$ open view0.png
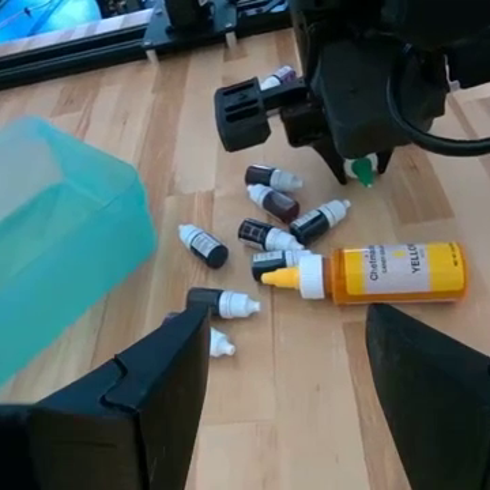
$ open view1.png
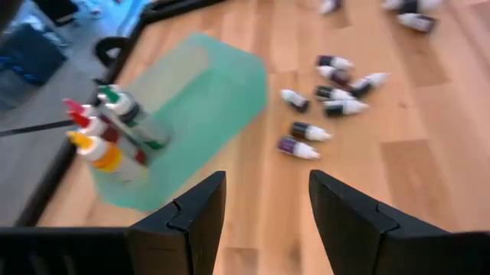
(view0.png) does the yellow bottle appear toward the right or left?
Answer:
right
